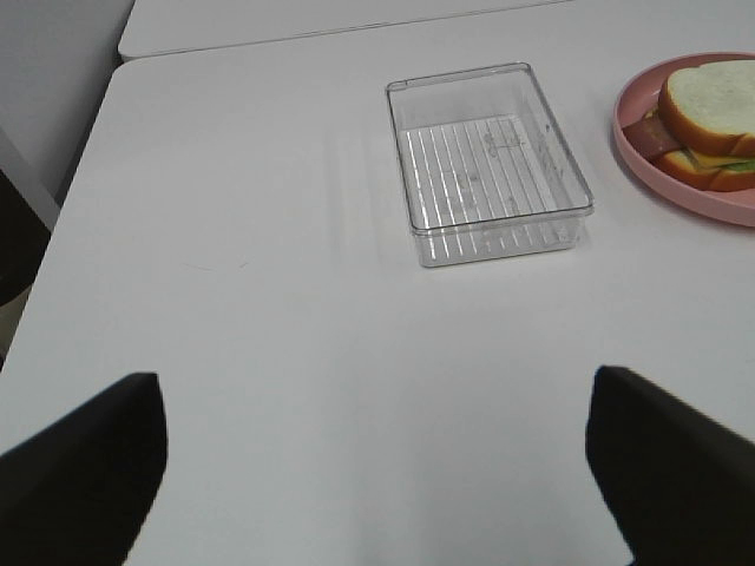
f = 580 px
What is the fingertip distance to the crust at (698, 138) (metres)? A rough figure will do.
Approximately 0.43 metres.

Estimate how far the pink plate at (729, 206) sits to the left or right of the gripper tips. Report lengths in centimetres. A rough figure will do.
For the pink plate at (729, 206): 26 centimetres right.

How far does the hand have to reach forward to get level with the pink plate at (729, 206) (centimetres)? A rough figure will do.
About 31 centimetres, forward only.

